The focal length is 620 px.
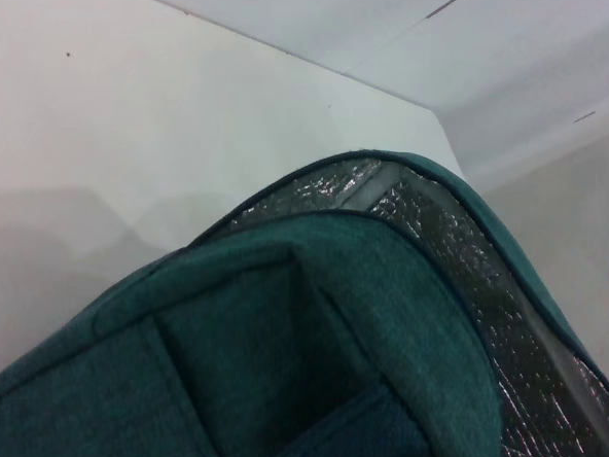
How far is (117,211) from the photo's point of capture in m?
0.34

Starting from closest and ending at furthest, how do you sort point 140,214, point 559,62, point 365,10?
point 140,214
point 365,10
point 559,62

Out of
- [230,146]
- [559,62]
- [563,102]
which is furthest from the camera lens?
[563,102]

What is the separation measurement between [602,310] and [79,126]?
140.2 cm

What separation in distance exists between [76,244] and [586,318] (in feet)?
4.64

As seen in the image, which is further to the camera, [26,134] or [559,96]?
[559,96]

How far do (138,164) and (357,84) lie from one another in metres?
0.38

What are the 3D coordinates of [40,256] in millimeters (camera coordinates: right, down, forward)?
(-122, 13, 291)

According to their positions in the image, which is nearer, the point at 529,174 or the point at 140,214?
the point at 140,214

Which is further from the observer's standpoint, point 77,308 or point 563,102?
point 563,102

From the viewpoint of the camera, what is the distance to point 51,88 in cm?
33.8

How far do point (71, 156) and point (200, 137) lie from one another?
114 millimetres

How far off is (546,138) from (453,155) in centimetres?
44.1

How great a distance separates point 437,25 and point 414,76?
0.11 meters

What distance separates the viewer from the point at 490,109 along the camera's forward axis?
0.94 m

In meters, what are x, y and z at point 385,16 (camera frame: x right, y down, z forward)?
(0.072, -0.190, 0.568)

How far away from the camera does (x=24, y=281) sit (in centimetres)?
27.9

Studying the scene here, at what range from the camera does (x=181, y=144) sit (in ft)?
1.34

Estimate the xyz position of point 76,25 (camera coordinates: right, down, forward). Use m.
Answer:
(-0.134, -0.120, 0.372)

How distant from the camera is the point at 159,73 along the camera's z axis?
0.42 m

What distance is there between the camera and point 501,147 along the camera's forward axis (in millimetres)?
1183

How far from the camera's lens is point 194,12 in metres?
0.47

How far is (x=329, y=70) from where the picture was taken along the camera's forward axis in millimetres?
640
